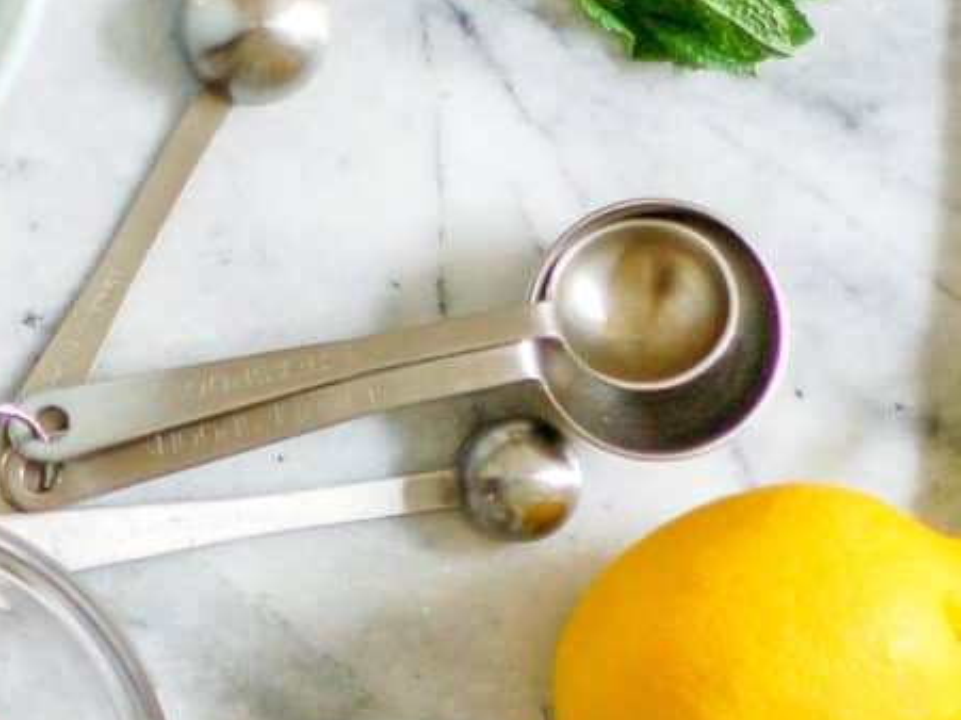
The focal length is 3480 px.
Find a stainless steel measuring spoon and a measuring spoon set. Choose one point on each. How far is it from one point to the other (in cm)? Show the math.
Stainless steel measuring spoon: pixel (463, 371), depth ~ 60.1 cm
Measuring spoon set: pixel (578, 348), depth ~ 60.8 cm
Offset in the image plane ~ 2.1 cm
Depth offset = 60.8 - 60.1 = 0.7 cm
Straight-line distance = sqrt(offset in the image plane**2 + depth offset**2) = sqrt(2.1**2 + 0.7**2) = 2.2 cm
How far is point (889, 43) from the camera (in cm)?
62.6
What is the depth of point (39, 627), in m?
0.61
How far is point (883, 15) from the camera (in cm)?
62.6
